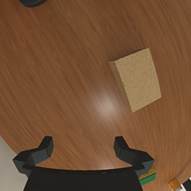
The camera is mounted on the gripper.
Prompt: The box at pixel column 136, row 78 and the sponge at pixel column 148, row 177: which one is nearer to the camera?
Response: box

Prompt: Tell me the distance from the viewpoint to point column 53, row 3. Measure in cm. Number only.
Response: 20.4

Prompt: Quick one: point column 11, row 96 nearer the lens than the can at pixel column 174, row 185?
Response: yep

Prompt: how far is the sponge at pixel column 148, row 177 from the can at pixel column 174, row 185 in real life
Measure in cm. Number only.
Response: 43.3

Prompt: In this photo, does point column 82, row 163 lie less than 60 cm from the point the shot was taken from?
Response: yep

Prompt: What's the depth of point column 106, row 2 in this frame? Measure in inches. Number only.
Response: 8.7

